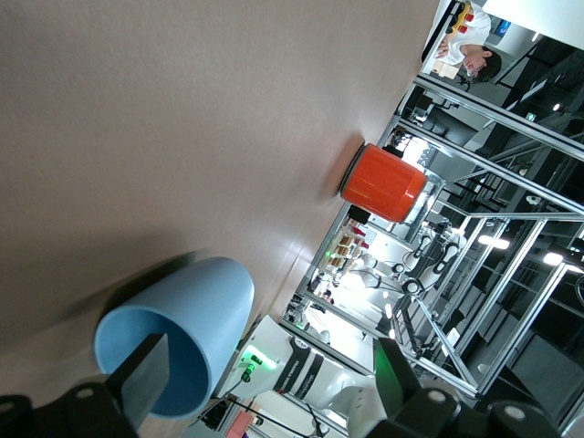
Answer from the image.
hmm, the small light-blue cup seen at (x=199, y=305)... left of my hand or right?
left
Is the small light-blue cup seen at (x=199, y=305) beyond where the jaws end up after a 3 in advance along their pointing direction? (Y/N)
N
